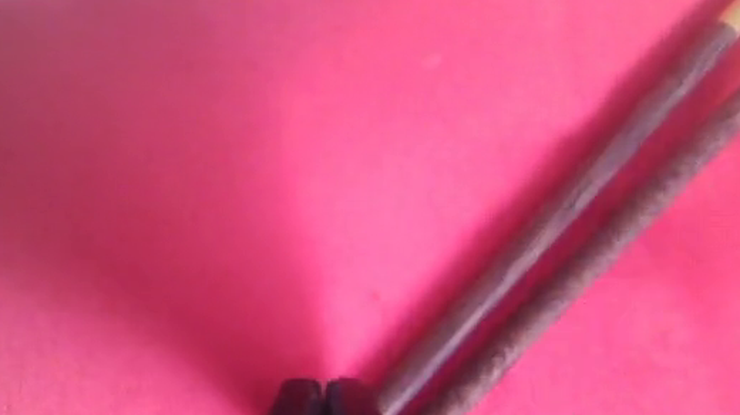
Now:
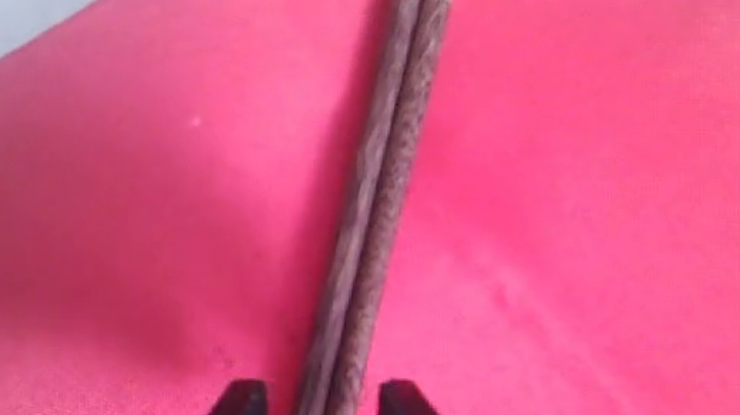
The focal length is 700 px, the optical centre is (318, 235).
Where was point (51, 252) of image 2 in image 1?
[247, 125]
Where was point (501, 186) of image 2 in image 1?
[694, 214]
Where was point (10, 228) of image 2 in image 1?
[214, 87]
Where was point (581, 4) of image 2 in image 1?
out of view
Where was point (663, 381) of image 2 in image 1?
out of view
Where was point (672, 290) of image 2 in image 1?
out of view
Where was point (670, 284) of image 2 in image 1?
out of view
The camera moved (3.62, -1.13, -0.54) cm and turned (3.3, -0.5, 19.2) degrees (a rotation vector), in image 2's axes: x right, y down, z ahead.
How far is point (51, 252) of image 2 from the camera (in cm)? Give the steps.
In image 1: (247, 125)
Lens distortion: small
Corrected for the turn = (247, 125) rotated by (-3.3, 0.5, -19.2) degrees = (228, 193)
Shift in x = 228 - 51 = 177 px
Pixels from centre = 228 - 318 = -90 px
Depth = (focal length · move right - pixels from centre · move ahead) / shift = (700 · 3.62 - (-90) · (-0.54)) / 177 = (2534 - 48.6) / 177 = 2485.4 / 177 = 14.0 cm
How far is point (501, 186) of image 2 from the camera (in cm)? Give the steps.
In image 1: (694, 214)
Lens distortion: small
Corrected for the turn = (694, 214) rotated by (-3.3, 0.5, -19.2) degrees = (679, 130)
Shift in x = 679 - 501 = 178 px
Pixels from centre = 679 - 318 = 361 px
Depth = (focal length · move right - pixels from centre · move ahead) / shift = (700 · 3.62 - 361 · (-0.54)) / 178 = (2534 - (-194.94)) / 178 = 2728.94 / 178 = 15.3 cm
